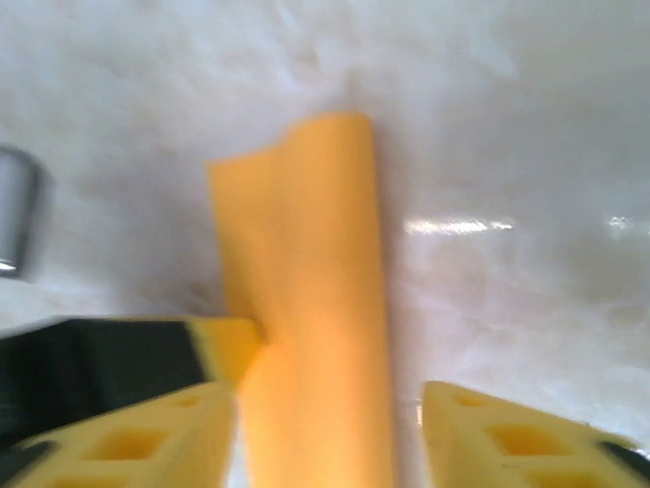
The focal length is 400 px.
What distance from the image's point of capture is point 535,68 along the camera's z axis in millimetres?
118

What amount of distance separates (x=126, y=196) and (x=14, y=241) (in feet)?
0.298

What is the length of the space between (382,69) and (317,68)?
0.026 meters

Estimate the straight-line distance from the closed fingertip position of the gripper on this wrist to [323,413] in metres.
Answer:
0.054

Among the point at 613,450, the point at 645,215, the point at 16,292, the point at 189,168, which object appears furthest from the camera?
the point at 16,292

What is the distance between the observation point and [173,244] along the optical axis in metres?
0.195

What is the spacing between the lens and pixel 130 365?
125 mm

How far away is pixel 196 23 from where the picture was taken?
172 mm

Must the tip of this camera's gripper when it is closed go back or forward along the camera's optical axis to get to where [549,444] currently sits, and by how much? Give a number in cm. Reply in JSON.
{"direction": "back", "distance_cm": 2.6}

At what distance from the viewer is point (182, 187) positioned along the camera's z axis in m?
0.188

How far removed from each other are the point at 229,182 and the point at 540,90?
0.400 feet

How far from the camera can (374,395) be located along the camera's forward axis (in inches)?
5.57

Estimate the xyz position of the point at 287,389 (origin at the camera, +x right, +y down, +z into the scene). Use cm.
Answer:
(-1.6, 6.0, 17.0)

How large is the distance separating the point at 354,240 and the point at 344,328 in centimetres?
3.1

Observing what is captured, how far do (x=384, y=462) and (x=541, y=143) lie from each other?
12.0 cm

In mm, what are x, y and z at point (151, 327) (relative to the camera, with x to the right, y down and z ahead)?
(-58, 26, 133)

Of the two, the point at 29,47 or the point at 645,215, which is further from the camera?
the point at 29,47

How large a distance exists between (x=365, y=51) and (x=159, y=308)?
156 millimetres

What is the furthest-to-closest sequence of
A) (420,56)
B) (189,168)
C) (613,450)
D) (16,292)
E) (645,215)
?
(16,292)
(189,168)
(420,56)
(645,215)
(613,450)

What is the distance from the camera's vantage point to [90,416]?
0.118 m

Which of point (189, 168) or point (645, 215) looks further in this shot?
point (189, 168)

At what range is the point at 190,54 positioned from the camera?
0.577 ft

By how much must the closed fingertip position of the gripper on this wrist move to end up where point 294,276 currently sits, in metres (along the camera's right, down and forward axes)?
(-0.012, -0.025, 0.056)

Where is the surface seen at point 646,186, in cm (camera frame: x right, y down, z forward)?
(8.9, -1.7, 10.9)

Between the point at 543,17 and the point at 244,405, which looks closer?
the point at 543,17

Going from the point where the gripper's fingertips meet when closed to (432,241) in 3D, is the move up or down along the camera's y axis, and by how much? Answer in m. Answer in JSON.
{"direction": "up", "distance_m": 0.038}

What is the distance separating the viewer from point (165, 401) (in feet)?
0.257
